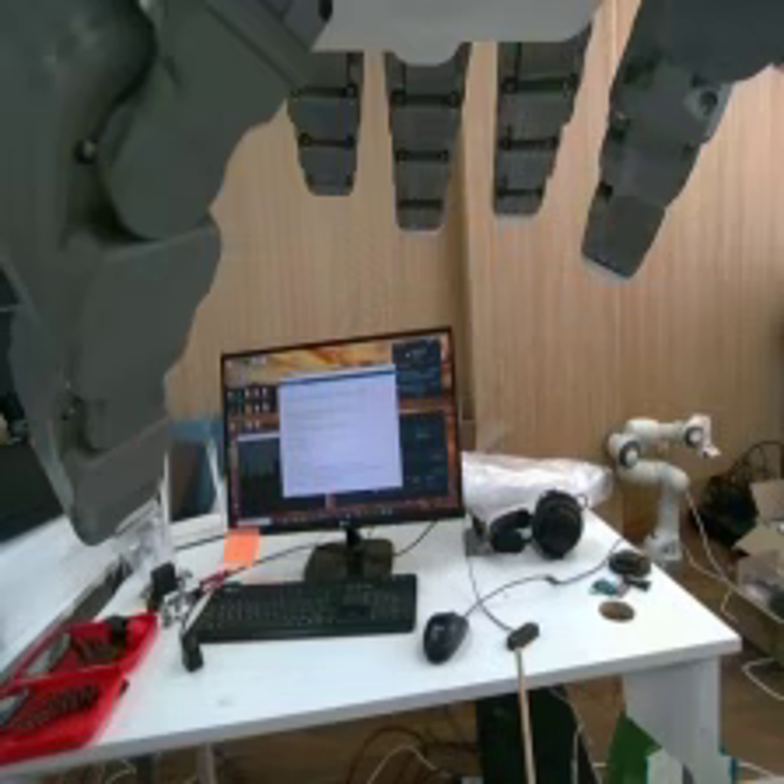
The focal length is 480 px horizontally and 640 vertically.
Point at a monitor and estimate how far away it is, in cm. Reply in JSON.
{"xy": [348, 435], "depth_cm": 108.1}
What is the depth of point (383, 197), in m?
2.615
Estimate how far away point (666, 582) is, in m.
0.913
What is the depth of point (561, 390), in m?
2.593
